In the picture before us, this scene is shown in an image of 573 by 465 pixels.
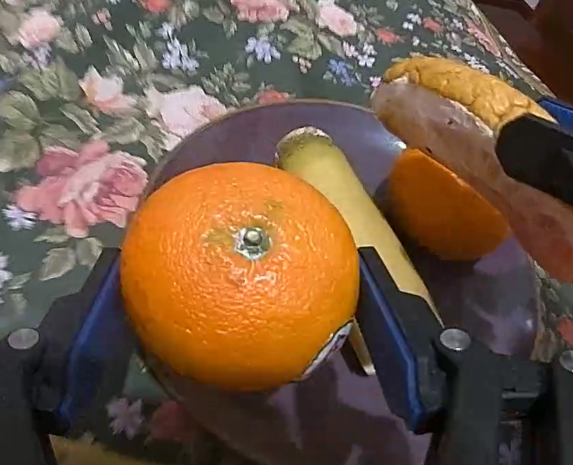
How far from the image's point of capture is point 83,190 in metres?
0.181

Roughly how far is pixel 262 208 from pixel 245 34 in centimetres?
22.9

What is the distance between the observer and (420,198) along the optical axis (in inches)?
7.19

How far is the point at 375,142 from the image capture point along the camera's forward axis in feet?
0.745

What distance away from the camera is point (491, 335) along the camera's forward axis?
184 mm

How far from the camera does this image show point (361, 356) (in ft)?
0.547

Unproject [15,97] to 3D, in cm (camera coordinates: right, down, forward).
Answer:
(-13.6, -6.3, 17.5)

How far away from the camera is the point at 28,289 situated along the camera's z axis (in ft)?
0.472

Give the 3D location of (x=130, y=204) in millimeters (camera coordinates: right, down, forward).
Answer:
(-69, -11, 182)

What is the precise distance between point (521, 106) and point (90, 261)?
0.165m

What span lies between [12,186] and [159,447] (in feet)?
0.420

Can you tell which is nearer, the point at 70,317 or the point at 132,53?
the point at 70,317

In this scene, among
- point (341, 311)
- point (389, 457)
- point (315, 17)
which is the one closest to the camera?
point (341, 311)

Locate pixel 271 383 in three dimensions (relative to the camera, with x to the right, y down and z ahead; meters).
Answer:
(-0.003, 0.036, 0.096)

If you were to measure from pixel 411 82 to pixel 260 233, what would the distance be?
8.1 cm

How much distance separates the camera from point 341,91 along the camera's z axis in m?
0.281

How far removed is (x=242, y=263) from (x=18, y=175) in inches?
5.48

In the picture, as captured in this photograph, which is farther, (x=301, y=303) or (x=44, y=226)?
(x=44, y=226)

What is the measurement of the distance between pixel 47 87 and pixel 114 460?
0.187 m

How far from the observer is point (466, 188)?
0.169m

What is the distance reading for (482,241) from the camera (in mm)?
180

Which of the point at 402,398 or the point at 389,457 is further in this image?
the point at 389,457

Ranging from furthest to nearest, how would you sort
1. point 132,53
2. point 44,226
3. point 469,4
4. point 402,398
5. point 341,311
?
1. point 469,4
2. point 132,53
3. point 44,226
4. point 341,311
5. point 402,398
